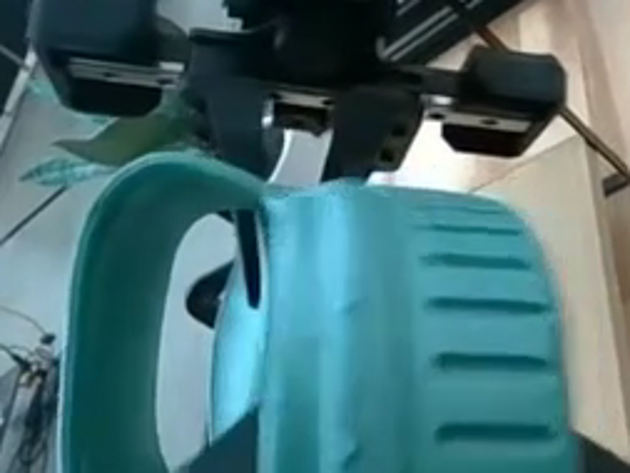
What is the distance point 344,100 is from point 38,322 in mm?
3511

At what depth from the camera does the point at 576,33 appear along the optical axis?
554mm

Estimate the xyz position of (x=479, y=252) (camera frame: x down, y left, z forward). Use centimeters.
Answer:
(0.2, -1.5, 7.6)

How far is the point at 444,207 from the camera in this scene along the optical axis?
0.261 ft

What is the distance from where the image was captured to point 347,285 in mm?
73

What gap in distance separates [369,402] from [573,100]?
49.6 cm

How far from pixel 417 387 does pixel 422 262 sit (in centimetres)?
1.2

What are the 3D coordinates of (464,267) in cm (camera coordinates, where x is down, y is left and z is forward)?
(0.3, -1.4, 7.5)

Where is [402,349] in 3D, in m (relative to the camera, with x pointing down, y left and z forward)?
(0.010, -0.007, 0.069)

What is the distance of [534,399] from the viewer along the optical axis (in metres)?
0.068

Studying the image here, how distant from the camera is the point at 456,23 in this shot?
649 mm

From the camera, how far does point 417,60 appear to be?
675mm

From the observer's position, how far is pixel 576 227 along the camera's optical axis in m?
0.410

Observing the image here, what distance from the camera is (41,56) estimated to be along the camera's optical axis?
0.264 metres

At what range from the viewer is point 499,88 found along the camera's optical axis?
27.6 cm
